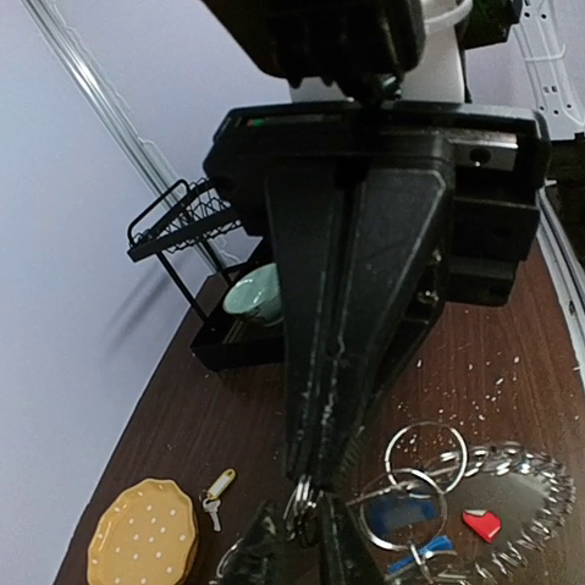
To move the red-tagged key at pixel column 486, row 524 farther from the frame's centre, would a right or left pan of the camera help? left
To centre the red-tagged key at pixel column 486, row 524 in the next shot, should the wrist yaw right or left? right
